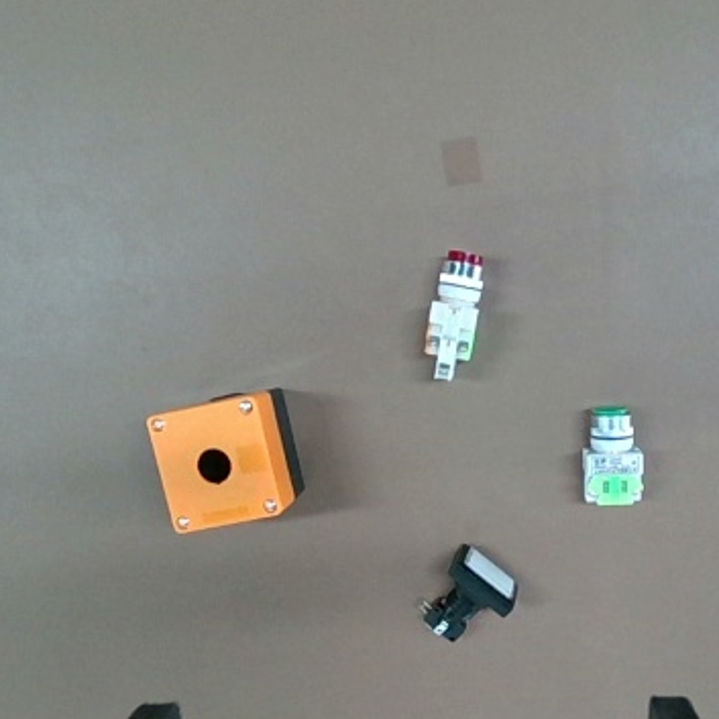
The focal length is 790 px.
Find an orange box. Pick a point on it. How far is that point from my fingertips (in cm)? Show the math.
Where the fingertips would meet: at (421, 718), depth ~ 16.4 cm
Orange box: at (227, 451), depth ~ 49.3 cm
Forward = object depth - fingertip depth = 49.3 - 16.4 = 32.9 cm
Right of the fingertips ~ -14.2 cm
Down from the fingertips ~ -4.3 cm
Distance = sqrt(forward**2 + right**2 + down**2) = sqrt(32.9**2 + (-14.2)**2 + (-4.3)**2) = 36.1 cm
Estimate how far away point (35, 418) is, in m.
0.56
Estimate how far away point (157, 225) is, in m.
0.54
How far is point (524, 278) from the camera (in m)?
0.54
